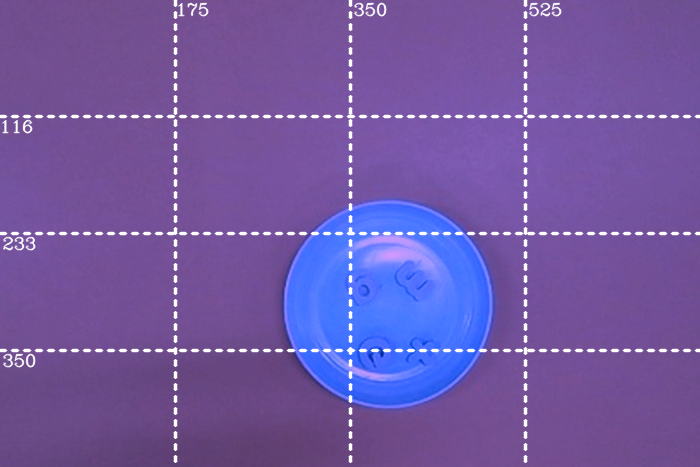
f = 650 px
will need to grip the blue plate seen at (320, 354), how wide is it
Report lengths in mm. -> 199
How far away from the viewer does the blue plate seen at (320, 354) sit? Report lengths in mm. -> 636
